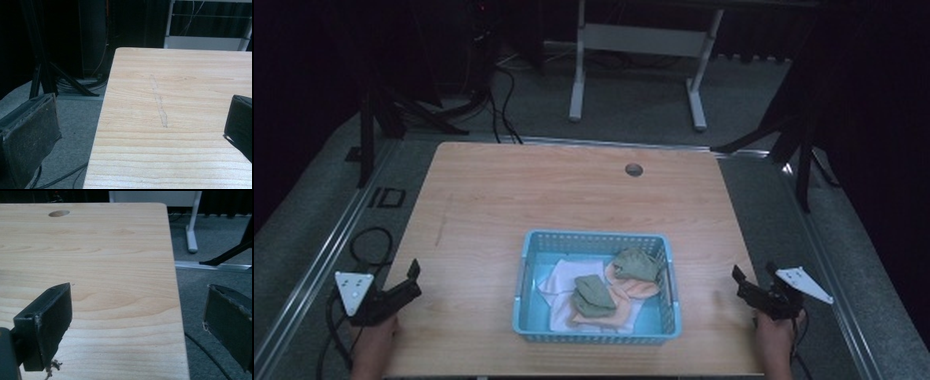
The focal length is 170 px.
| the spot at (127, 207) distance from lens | 416 mm. |
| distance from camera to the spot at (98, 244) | 277 mm. |
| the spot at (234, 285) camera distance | 1061 mm. |
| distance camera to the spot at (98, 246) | 271 mm. |
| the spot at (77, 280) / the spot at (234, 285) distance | 1117 mm. |
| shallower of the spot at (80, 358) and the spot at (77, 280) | The spot at (80, 358). |
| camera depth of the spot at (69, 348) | 139 mm. |
